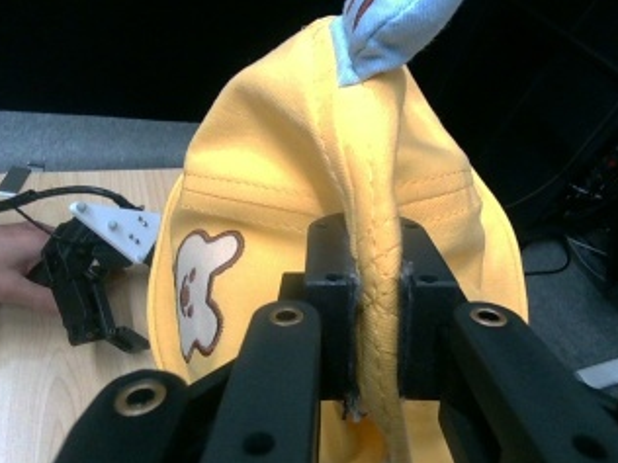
[request] Which sits closer to the camera, the surface at (100, 233) or the surface at (448, 120), in this frame?
[reply] the surface at (100, 233)
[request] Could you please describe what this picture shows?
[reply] A black robotic gripper pinches the fabric of a yellow hat with a cartoon bear patch and a light blue piece on top, above a light wooden surface, with a hand near another black device at the left.
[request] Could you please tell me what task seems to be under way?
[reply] The gripper seems to be picking up or handling a yellow fabric hat.
[request] Check which of the surface at (511, 151) and the surface at (444, 168) is farther from the camera.
[reply] the surface at (511, 151)
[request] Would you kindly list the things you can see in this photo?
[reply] A yellow hat with a bear patch, a black gripper, part of a hand, a black device with a white plate, cables, a light wooden surface and a grey floor are in view.
[request] The surface at (597, 53) nearer to the lens than the brim at (378, 292)?
[reply] no
[request] how far away is the surface at (511, 151) from the brim at (378, 292)
[reply] 156.2 centimeters
